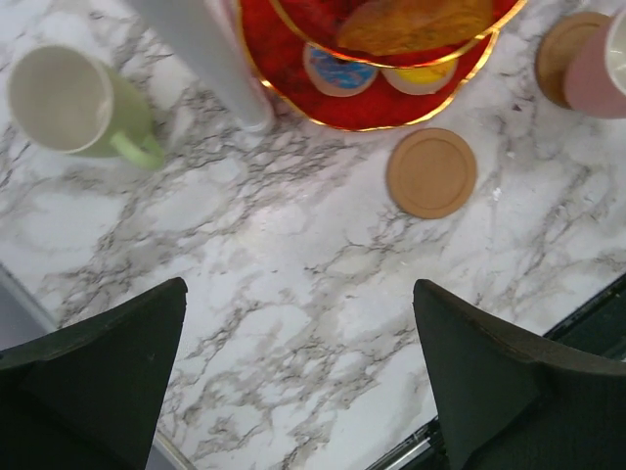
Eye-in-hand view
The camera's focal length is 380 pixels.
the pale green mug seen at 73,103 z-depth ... 339 mm
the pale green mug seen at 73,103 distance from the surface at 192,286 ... 203 mm
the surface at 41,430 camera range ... 72 mm
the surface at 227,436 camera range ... 428 mm
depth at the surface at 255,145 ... 389 mm
